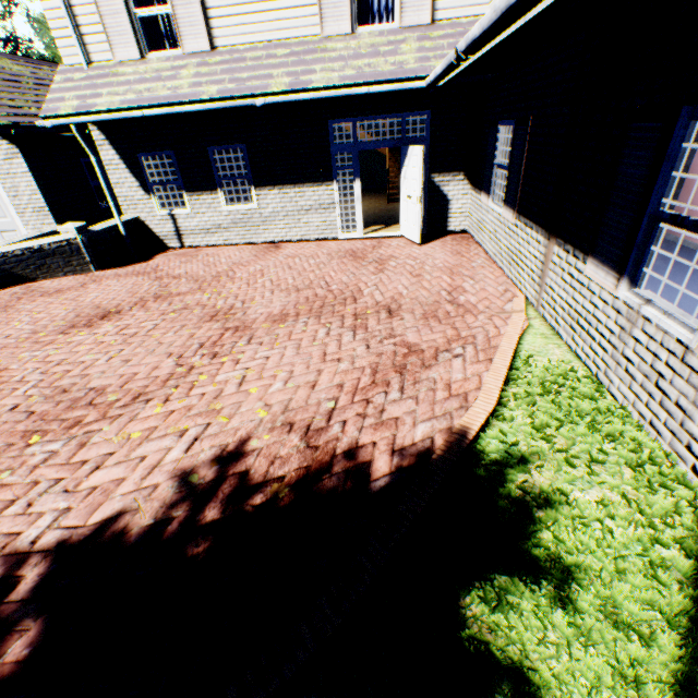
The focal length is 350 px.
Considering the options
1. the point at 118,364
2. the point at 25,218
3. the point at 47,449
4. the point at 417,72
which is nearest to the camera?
the point at 47,449

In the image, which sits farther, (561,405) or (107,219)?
(107,219)

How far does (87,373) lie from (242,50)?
807 cm

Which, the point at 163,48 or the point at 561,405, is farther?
the point at 163,48

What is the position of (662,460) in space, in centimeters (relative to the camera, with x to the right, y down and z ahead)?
(259, 92, 288)

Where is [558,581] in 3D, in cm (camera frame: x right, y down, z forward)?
(133, 147, 221)

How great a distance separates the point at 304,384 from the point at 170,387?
1615mm

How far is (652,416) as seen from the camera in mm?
3141

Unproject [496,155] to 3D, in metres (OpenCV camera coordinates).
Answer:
(3.04, -3.99, 7.19)

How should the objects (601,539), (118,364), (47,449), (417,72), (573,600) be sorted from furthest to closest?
(417,72) > (118,364) > (47,449) > (601,539) > (573,600)

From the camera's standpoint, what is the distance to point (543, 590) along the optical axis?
2203 mm

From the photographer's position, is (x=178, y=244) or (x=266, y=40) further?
(x=178, y=244)

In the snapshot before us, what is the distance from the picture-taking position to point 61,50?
841 centimetres

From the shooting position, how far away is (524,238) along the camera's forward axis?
5902 mm

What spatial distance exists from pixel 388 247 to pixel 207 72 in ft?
18.9

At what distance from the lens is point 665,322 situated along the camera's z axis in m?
2.95

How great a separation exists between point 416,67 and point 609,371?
7.19 meters

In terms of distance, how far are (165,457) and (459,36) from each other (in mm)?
9623

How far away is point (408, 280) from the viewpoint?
706 centimetres

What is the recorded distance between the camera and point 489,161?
763 cm

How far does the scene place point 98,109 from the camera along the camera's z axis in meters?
7.93

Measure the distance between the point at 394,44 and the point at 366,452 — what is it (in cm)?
878

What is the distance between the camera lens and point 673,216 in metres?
2.85
